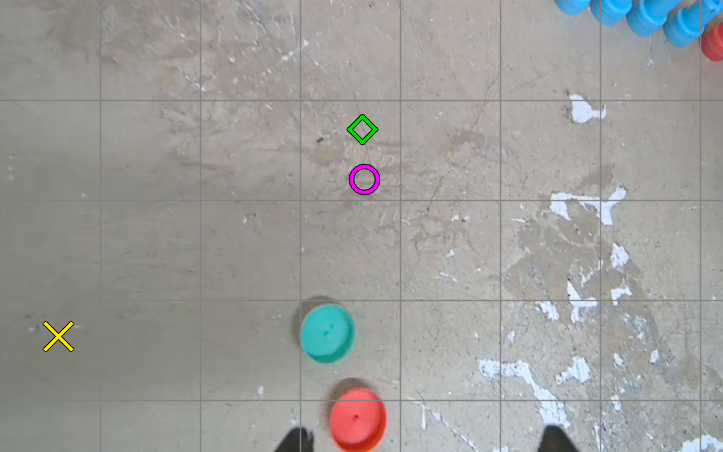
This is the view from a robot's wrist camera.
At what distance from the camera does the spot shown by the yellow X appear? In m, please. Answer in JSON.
{"result_m": 0.217}
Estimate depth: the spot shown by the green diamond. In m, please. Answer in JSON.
{"result_m": 0.264}
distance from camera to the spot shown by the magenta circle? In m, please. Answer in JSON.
{"result_m": 0.257}
